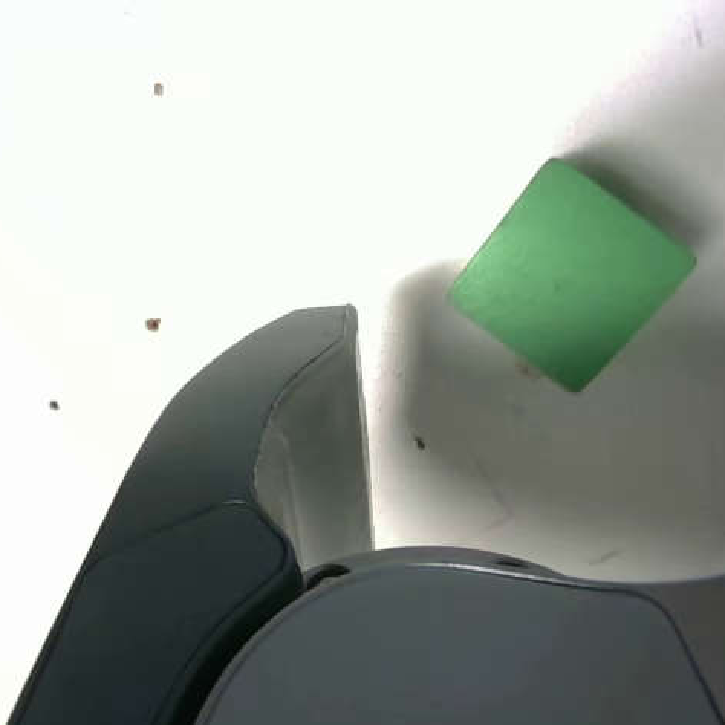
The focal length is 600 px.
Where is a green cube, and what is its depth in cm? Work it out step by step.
Pixel: (571, 276)
Endpoints: (514, 351), (626, 206)
Apparent size = sqrt((626 - 514)^2 + (351 - 206)^2) = 183 px
Actual size: about 4.1 cm
Depth = focal length * actual size / apparent size = 600 * 4.1 / 183 = 13.4 cm
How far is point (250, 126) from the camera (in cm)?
18.3
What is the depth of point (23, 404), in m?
0.234
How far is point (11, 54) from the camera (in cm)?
19.6
